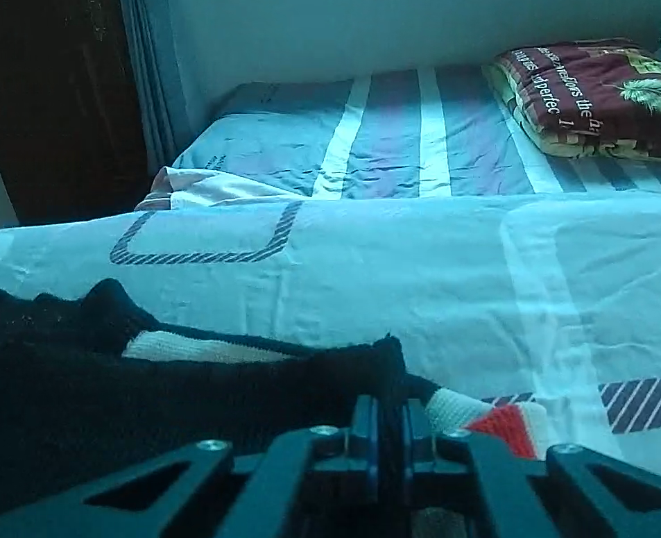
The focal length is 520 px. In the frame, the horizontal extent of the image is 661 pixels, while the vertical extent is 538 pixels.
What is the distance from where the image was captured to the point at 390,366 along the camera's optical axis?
0.502ft

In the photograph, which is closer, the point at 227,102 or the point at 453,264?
the point at 453,264

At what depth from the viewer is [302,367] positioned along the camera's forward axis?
16.3cm

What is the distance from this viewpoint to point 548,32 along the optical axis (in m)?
1.475

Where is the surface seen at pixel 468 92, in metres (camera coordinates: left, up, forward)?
(-0.387, 0.514, 1.389)

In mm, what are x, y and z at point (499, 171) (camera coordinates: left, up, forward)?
(-330, 195, 968)

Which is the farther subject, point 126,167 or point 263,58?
point 126,167

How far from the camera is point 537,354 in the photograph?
0.189m

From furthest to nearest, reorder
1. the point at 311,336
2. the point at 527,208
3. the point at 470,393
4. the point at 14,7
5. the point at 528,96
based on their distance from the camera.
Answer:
the point at 14,7 > the point at 528,96 > the point at 527,208 > the point at 311,336 > the point at 470,393

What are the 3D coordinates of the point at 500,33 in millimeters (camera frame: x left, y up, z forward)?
(-539, 786, 1508)

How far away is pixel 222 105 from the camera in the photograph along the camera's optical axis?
1.713m

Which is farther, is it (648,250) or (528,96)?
(528,96)

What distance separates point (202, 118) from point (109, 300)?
5.196ft

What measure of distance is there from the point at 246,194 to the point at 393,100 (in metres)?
0.637

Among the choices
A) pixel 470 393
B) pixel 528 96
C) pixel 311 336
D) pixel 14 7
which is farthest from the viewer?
pixel 14 7

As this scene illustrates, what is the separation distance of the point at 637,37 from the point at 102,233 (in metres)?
1.788

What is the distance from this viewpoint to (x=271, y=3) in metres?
1.535

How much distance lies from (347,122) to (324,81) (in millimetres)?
446

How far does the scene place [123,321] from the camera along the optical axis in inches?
9.10

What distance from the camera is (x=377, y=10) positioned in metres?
1.524

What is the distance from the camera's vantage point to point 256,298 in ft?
0.792

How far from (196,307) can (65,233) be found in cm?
16.1

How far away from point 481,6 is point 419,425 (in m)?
1.695
